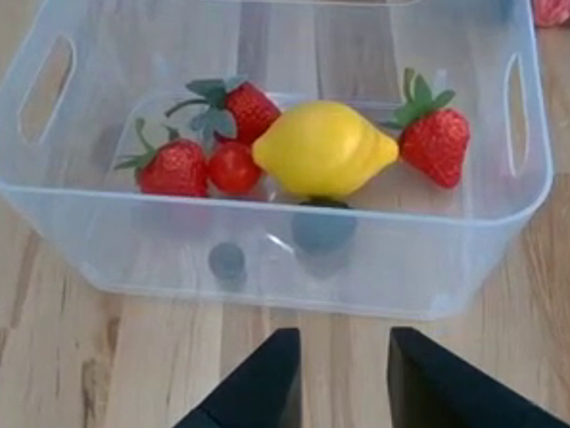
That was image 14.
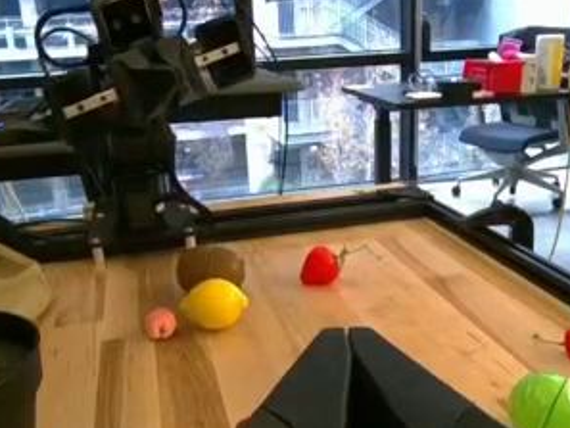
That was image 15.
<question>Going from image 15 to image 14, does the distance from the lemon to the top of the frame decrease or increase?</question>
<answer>decrease</answer>
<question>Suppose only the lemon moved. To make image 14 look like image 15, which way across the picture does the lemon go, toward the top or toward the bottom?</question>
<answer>toward the bottom</answer>
